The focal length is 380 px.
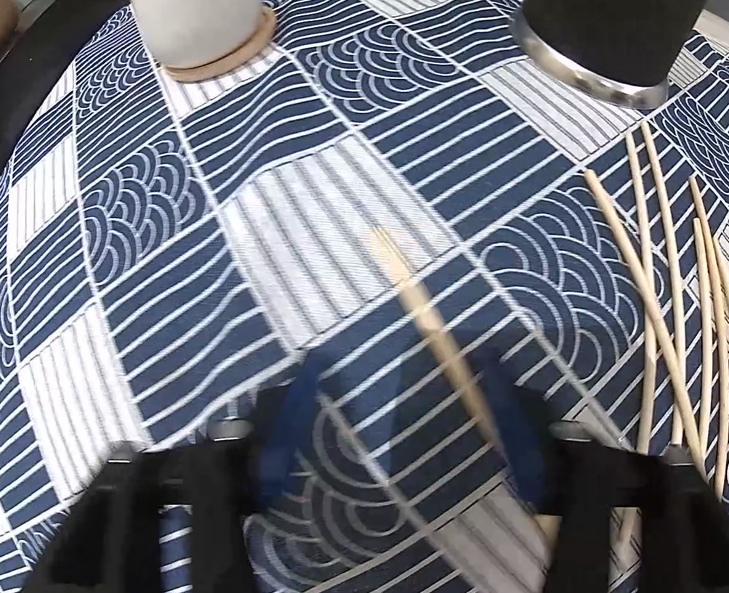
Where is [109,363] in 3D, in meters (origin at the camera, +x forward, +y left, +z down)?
(0.137, 0.111, 0.031)

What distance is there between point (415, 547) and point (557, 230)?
132 millimetres

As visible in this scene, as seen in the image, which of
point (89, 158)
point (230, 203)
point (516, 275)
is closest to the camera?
point (516, 275)

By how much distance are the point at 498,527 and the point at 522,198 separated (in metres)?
0.129

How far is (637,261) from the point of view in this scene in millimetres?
126

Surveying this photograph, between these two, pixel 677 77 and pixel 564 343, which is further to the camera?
pixel 677 77

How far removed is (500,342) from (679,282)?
0.091 meters

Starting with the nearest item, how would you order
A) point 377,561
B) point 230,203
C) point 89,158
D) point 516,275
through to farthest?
1. point 377,561
2. point 516,275
3. point 230,203
4. point 89,158

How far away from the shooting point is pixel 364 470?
118 mm

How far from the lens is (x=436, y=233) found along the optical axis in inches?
5.62

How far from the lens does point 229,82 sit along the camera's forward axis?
0.185 m

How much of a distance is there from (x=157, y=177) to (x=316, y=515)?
0.168m

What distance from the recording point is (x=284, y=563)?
0.108 m

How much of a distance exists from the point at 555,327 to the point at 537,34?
0.174 meters

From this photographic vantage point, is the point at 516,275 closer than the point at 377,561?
No

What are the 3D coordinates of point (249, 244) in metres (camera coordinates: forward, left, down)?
(0.148, 0.047, -0.020)

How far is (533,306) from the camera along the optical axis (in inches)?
5.13

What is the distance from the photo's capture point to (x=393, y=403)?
12.4cm

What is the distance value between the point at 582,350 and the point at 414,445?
0.070 m

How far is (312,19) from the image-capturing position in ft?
0.653

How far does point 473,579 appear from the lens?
10.1 cm

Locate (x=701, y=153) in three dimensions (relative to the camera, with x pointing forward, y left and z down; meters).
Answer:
(0.147, -0.200, -0.081)
